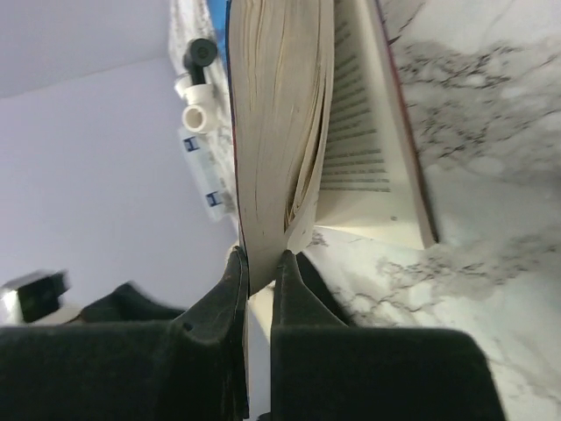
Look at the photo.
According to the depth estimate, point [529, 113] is 9.7 cm from the camera.
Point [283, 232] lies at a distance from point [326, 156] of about 7.4 cm.
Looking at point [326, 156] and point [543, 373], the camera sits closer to point [543, 373].
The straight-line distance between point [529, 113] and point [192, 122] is 40.4 cm.
